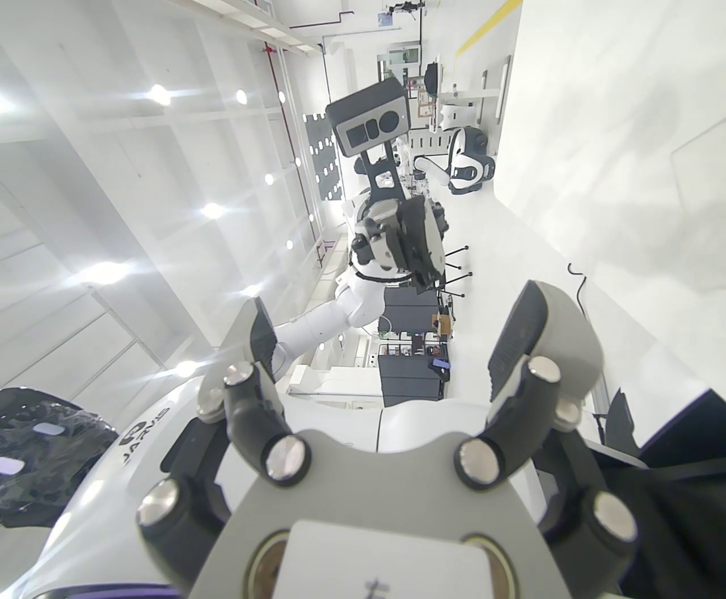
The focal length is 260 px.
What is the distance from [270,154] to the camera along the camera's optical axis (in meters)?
6.047

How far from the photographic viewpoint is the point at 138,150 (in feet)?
11.987

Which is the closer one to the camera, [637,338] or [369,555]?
[369,555]

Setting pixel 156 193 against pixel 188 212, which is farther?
pixel 188 212

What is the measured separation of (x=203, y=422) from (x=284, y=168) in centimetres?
765.2

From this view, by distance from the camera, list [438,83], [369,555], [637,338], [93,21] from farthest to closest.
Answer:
[93,21], [438,83], [637,338], [369,555]

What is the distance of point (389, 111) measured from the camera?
0.668ft

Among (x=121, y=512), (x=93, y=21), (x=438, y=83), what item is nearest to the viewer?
(x=121, y=512)

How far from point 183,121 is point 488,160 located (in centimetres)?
495.1

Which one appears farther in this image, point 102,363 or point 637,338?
point 102,363

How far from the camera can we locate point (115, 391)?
3346 millimetres

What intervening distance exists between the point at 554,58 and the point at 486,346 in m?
2.838

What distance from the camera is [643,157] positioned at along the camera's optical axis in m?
0.230

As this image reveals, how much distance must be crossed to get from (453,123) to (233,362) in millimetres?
3555

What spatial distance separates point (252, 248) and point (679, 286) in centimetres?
618.1

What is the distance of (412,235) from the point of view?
0.170 metres

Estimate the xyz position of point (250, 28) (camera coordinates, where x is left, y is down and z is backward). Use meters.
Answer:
(2.811, -5.266, -5.279)

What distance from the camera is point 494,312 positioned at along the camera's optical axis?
2582 mm

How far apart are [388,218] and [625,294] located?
0.802 ft

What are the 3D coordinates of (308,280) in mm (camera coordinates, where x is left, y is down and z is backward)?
(2178, 2, -7196)

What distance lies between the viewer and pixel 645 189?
0.228m

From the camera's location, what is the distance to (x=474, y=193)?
10.396 feet

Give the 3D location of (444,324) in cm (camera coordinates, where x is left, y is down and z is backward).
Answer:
(-114.0, 82.9, -479.1)
